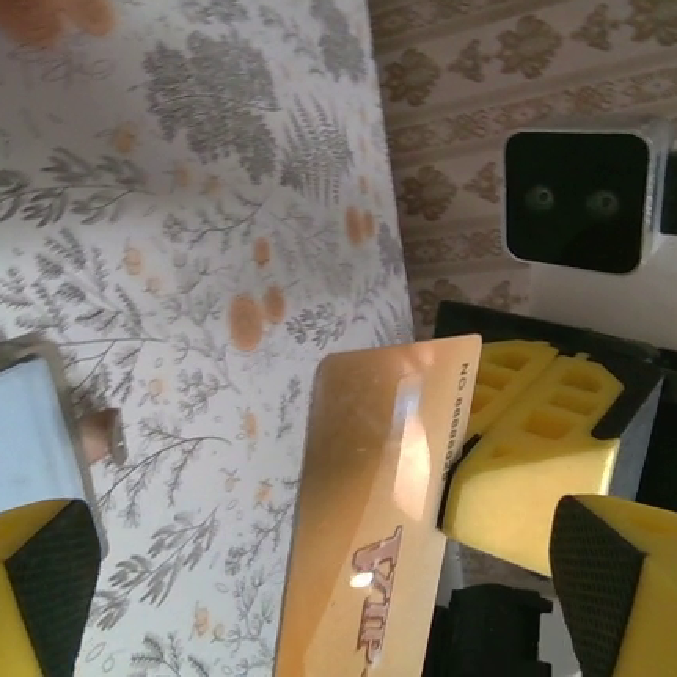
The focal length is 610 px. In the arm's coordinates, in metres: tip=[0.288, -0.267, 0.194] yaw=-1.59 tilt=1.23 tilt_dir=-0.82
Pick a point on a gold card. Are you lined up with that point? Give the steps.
Gold card: pixel (377, 520)
Spot straight below the gripper: (309, 524)
Gap right in the picture ≈ 0.019 m
Gap up in the picture ≈ -0.001 m
Picture right, in the arm's axes = (cos(yaw), sin(yaw)) = (cos(-1.59), sin(-1.59)) = (-0.019, -1.000)
Picture up, in the arm's axes = (-sin(yaw), cos(yaw)) = (1.000, -0.019)
Move = gap right × picture right + gap up × picture up = 0.019 × (-0.019, -1.000) + (-0.001) × (1.000, -0.019) = (-0.001, -0.019) m
New position = tip + move = (0.288, -0.267) + (-0.001, -0.019) = (0.287, -0.286) m
Distance to move = √((-0.001)² + (-0.019)²) = 0.019 m
Lined up (within 0.02 m)? 0.019 < 0.02, so yes
